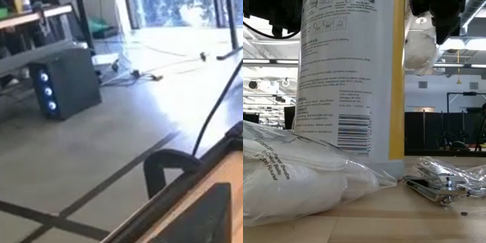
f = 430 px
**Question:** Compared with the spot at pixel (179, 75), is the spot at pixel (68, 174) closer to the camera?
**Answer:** Yes.

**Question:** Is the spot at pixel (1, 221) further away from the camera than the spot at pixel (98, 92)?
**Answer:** No.

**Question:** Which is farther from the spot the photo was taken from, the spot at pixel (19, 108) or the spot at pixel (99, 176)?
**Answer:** spot at pixel (19, 108)

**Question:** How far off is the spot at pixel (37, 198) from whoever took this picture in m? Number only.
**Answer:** 2.71

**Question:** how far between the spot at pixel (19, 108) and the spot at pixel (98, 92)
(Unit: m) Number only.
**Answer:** 0.83

